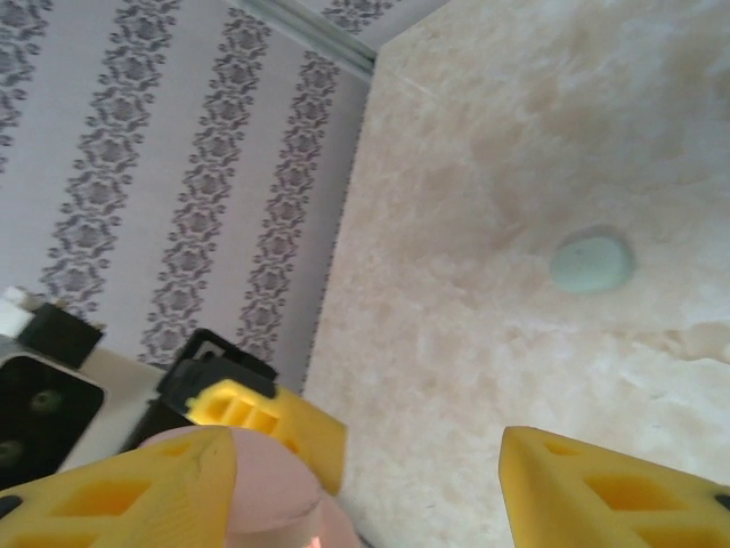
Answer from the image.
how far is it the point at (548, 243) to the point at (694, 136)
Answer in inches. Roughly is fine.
The distance is about 5 in.
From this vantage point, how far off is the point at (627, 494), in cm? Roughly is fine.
7 cm.
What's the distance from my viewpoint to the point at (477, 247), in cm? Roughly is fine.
Roughly 48 cm from the viewpoint.
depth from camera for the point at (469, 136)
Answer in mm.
About 525 mm.
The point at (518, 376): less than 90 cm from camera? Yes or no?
Yes
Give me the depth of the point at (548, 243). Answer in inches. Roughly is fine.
Around 16 in.
